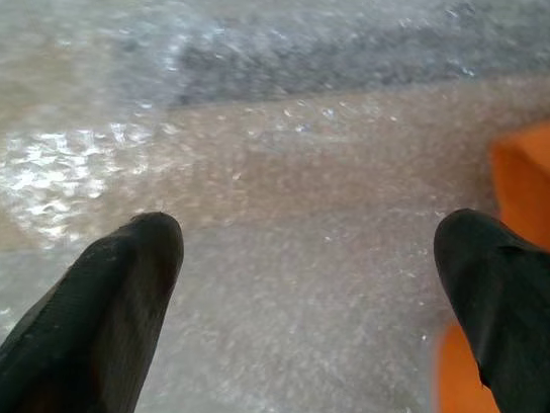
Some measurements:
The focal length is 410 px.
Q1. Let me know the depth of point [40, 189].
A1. about 16.4 cm

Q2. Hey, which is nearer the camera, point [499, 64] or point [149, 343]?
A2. point [149, 343]

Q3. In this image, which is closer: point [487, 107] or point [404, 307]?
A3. point [487, 107]

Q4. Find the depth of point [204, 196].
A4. about 17.7 cm

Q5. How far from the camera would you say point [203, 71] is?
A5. about 17.1 cm

